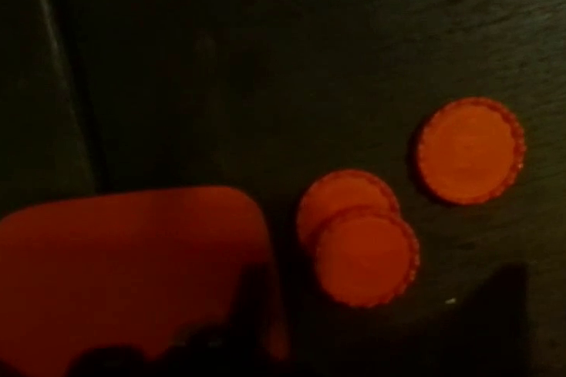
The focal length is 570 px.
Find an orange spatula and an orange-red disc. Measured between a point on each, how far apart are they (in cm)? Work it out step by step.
Orange spatula: at (112, 269), depth: about 16.3 cm
Orange-red disc: at (472, 138), depth: about 16.4 cm
Difference across the image: about 11.1 cm
Depth difference = 16.4 - 16.3 = 0.1 cm
Straight-line distance = sqrt(difference across the image^2 + depth difference^2) = sqrt(11.1^2 + 0.1^2) = 11.1 cm
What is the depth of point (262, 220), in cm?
16.8
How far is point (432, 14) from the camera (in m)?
0.159
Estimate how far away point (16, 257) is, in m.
0.161
